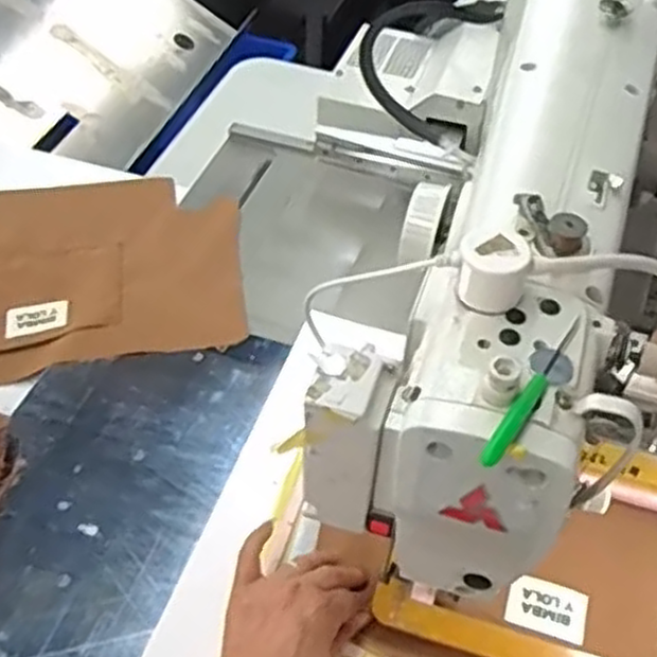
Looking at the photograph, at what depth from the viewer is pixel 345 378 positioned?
1.436 feet

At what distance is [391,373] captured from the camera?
44.9 cm

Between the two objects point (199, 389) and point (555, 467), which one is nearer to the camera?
point (555, 467)

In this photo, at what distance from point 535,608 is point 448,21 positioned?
77.1 centimetres

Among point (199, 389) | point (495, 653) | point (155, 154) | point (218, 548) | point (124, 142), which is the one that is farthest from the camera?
point (124, 142)

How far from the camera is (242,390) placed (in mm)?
747

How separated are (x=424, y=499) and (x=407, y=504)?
1.4 centimetres

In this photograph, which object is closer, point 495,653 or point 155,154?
point 495,653

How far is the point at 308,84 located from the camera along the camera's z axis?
4.460ft

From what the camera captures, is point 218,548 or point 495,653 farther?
point 218,548

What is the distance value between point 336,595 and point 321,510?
0.271 ft

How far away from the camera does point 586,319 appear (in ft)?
1.52

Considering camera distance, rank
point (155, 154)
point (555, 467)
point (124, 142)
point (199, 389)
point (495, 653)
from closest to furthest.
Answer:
point (555, 467) < point (495, 653) < point (199, 389) < point (155, 154) < point (124, 142)

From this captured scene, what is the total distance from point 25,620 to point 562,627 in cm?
39.7

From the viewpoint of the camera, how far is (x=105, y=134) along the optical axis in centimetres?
140.9

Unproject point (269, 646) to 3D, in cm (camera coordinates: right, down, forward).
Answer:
(-3.7, 20.5, 51.5)

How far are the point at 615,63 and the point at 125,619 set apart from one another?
58.5 centimetres

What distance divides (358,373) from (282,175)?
0.59m

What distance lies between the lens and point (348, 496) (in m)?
0.49

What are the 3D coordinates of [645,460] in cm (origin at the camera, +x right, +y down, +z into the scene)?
(27.1, 11.3, 67.6)

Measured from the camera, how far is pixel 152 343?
774mm

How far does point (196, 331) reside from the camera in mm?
787

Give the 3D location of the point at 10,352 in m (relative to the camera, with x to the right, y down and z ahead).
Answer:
(-0.302, 0.023, 0.782)
